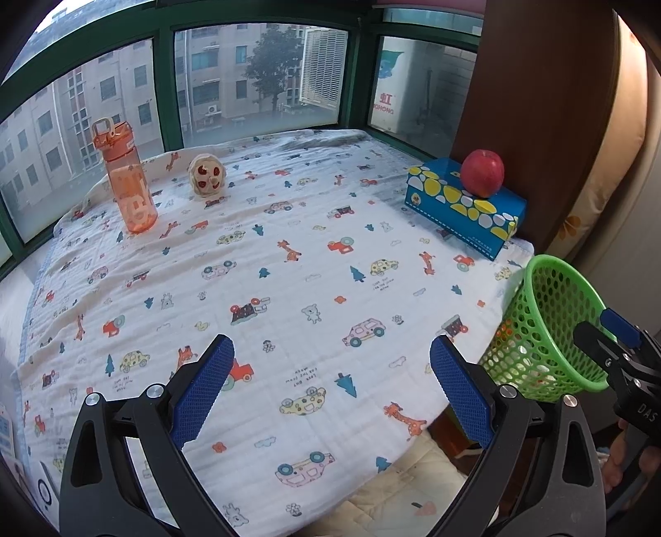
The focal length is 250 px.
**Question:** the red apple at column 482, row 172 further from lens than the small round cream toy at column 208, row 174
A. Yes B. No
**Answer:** B

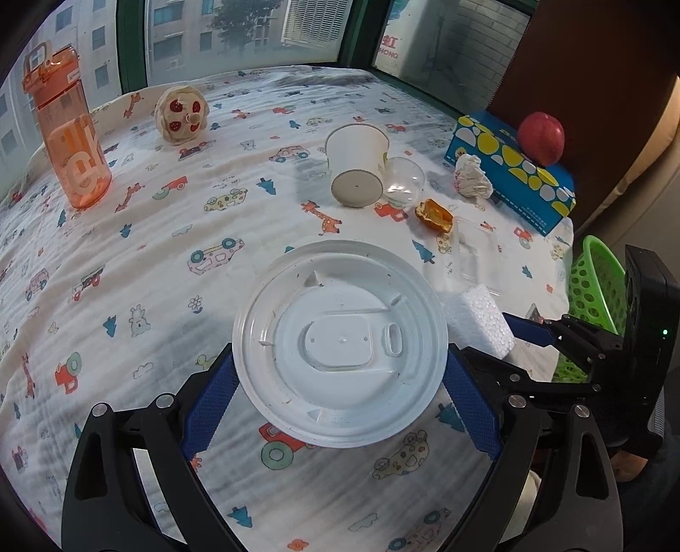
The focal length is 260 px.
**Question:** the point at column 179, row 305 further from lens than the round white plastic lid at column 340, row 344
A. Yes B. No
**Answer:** A

